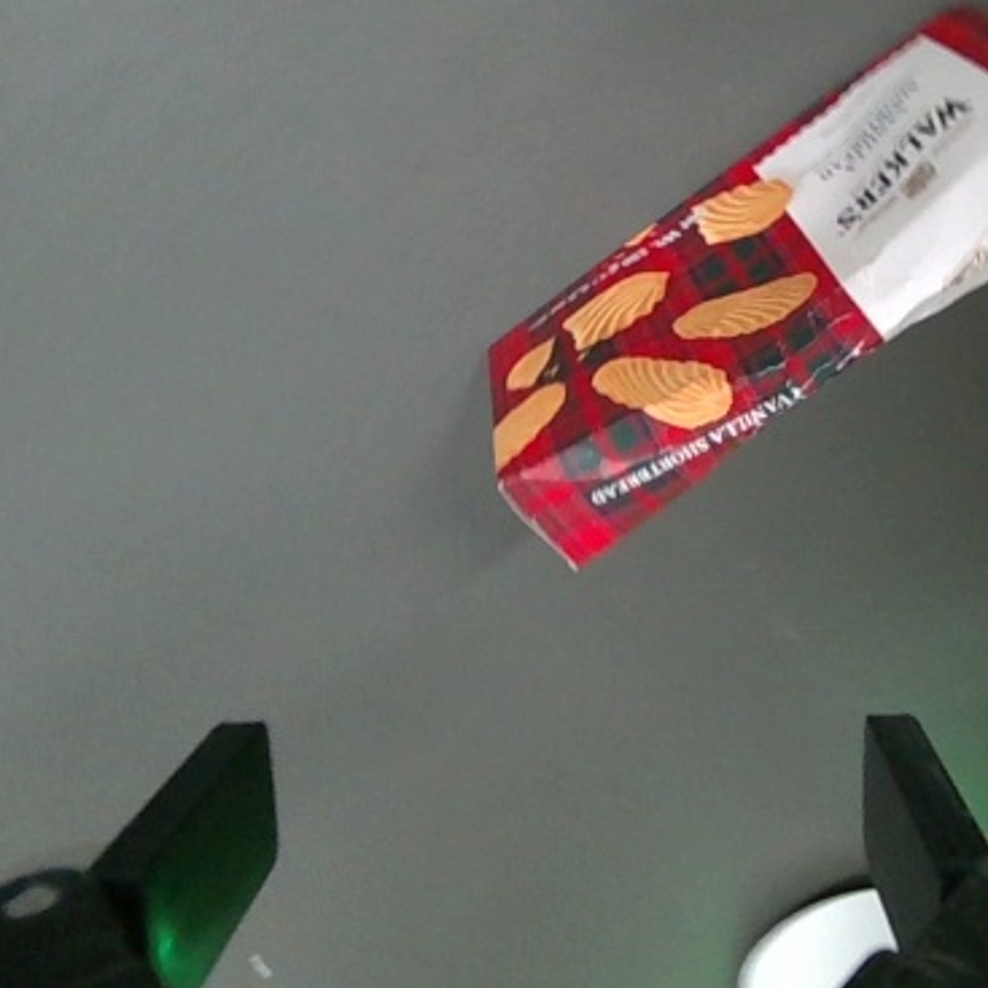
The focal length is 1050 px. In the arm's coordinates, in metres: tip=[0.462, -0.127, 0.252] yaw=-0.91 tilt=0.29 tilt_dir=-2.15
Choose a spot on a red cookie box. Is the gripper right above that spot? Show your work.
Red cookie box: pixel (817, 284)
Spot straight below the gripper: (534, 253)
Gap right in the picture ~ 0.084 m
Gap up in the picture ~ 0.015 m (measured parallel to the ground, though from here the point appears below the landing spot)
Picture right, in the arm's axes = (cos(yaw), sin(yaw)) = (cos(-0.91), sin(-0.91)) = (0.614, -0.790)
Picture up, in the arm's axes = (-sin(yaw), cos(yaw)) = (0.790, 0.614)
Move = gap right * picture right + gap up * picture up = 0.084 * (0.614, -0.790) + 0.015 * (0.790, 0.614) = (0.063, -0.057) m
Goal = tip + move = (0.462, -0.127) + (0.063, -0.057) = (0.525, -0.184) m
Distance to move = sqrt(0.063**2 + (-0.057)**2) = 0.085 m
Lined up (within 0.02 m)? 0.085 >= 0.02, so no
